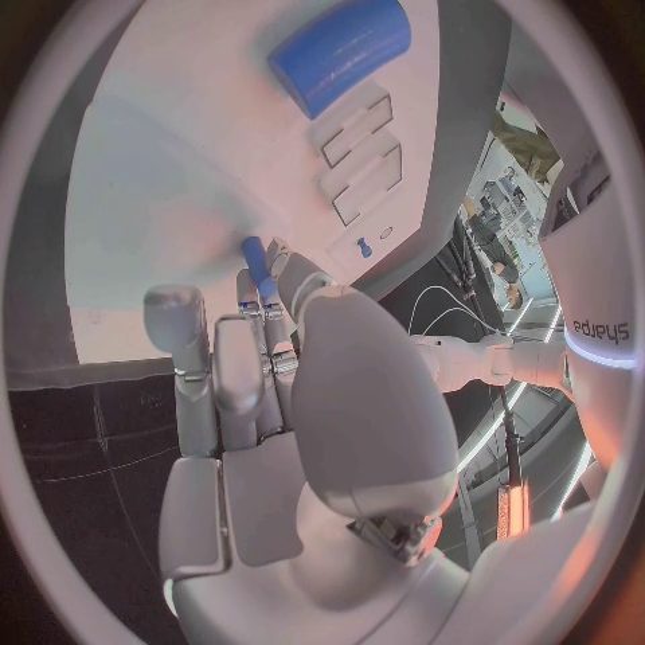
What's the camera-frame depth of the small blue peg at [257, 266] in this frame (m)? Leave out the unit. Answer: 0.127
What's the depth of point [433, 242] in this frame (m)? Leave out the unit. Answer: 0.454
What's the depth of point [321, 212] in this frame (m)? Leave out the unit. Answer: 0.160
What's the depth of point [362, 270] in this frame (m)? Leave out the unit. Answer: 0.331
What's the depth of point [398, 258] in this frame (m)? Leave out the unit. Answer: 0.396
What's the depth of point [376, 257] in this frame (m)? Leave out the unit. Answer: 0.314
